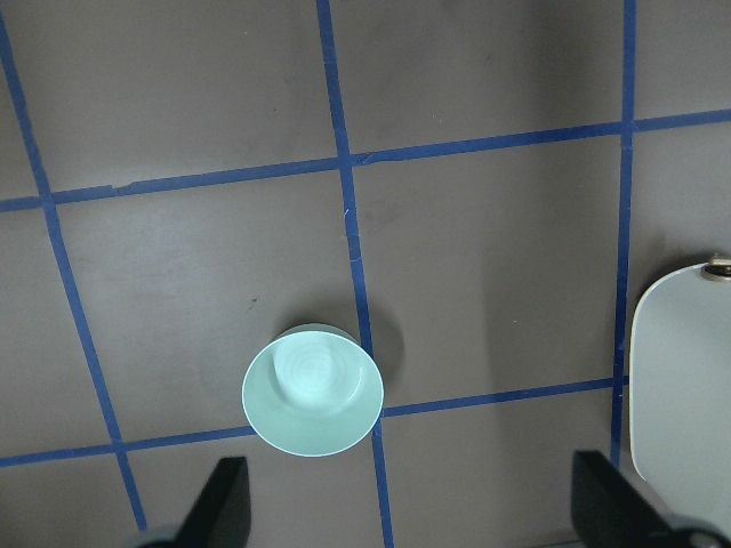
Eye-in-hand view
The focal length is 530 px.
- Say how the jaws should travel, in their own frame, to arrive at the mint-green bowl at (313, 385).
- Left by 6.4 cm / down by 7.5 cm / forward by 32.4 cm
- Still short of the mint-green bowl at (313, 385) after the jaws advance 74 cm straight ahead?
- No
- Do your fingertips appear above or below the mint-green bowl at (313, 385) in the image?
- Below
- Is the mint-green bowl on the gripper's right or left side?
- Left
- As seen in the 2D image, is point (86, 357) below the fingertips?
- No
